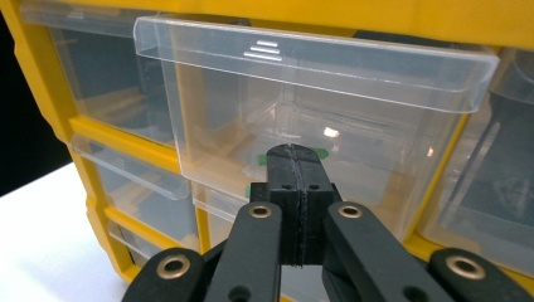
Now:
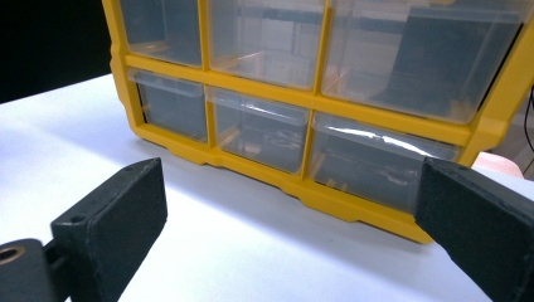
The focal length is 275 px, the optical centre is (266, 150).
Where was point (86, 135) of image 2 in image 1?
[62, 273]
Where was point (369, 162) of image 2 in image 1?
out of view
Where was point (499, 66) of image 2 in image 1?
out of view
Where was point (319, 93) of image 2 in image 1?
out of view
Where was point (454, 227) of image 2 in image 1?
on the gripper
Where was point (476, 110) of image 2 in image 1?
out of view
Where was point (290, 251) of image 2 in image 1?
out of view
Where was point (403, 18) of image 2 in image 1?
out of view
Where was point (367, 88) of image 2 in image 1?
out of view
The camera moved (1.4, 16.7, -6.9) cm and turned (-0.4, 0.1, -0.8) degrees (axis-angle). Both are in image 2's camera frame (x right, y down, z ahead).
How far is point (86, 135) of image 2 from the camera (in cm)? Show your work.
Same point in image 1: (62, 273)
Lens distortion: small
Without the rotation = (62, 273) rotated by (0.4, -0.1, 0.8) degrees = (60, 268)
Disparity in y = 268 - 135 = 133 px
Pixels from centre = 268 - 150 = 118 px
Depth = (focal length * move down - pixels from centre * move ahead) / disparity = (275 * 16.7 - 118 * (-6.9)) / 133 = (4592.5 - (-814.2)) / 133 = 5406.7 / 133 = 40.7 cm
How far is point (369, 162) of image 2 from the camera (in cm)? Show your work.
Same point in image 1: out of view, so can't triangulate
Estimated depth: about 25.2 cm
